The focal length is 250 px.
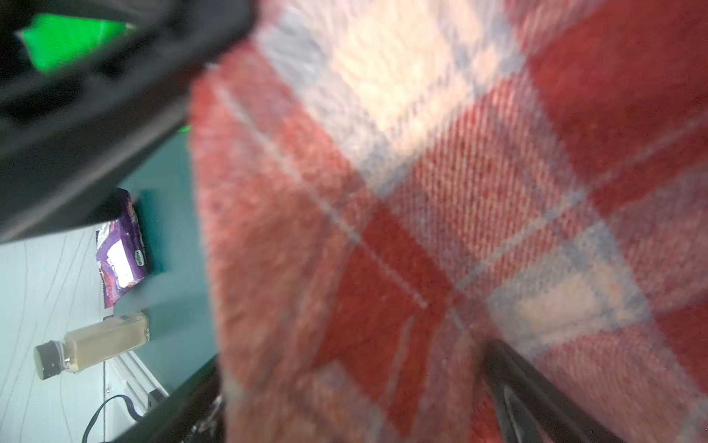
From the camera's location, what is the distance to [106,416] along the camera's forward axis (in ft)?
1.694

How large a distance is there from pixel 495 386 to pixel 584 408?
25mm

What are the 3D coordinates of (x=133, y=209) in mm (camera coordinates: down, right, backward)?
(-14, -360, -399)

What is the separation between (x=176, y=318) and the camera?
35.6 cm

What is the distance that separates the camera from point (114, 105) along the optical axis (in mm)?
61

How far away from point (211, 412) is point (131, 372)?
1.822ft

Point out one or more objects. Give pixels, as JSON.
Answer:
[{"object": "plaid", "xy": [421, 192]}]

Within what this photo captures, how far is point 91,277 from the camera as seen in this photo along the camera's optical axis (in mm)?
485

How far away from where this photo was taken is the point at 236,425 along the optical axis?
6.8cm

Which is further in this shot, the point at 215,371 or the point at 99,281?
the point at 99,281

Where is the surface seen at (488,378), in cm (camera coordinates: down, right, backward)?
(5.2, 4.6, -8.7)

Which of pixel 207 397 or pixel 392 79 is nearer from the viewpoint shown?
pixel 392 79

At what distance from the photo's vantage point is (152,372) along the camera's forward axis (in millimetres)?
409

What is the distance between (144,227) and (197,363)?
216mm

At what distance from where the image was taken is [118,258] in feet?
1.276

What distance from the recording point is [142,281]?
41.0 centimetres

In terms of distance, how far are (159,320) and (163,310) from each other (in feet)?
0.086

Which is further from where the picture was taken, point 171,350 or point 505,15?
point 171,350
